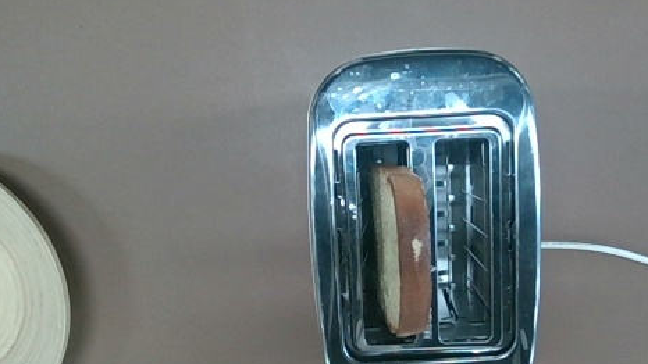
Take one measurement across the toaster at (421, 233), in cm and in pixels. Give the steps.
Real span ≈ 15.3 cm
Opposite edges: (311, 236), (539, 230)
Span in the image = √((539 - 311)² + (236 - 230)²) = 228 px
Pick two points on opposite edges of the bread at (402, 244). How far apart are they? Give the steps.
Real span ≈ 10.3 cm
Opposite edges: (397, 167), (409, 335)
Span in the image = √((409 - 397)² + (335 - 167)²) = 168 px
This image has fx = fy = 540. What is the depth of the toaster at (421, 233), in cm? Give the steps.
Distance from the camera = focal length × real span / span in the image = 540 × 15.3 / 228 = 36.2 cm
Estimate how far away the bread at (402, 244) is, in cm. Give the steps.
Distance from the camera = focal length × real span / span in the image = 540 × 10.3 / 168 = 33.1 cm
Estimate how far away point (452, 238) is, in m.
0.413
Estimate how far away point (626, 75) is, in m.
0.512
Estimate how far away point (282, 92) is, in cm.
52.4
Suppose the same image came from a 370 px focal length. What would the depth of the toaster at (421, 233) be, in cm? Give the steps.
Distance from the camera = focal length × real span / span in the image = 370 × 15.3 / 228 = 24.8 cm
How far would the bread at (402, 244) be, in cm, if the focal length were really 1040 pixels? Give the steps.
Distance from the camera = focal length × real span / span in the image = 1040 × 10.3 / 168 = 63.8 cm
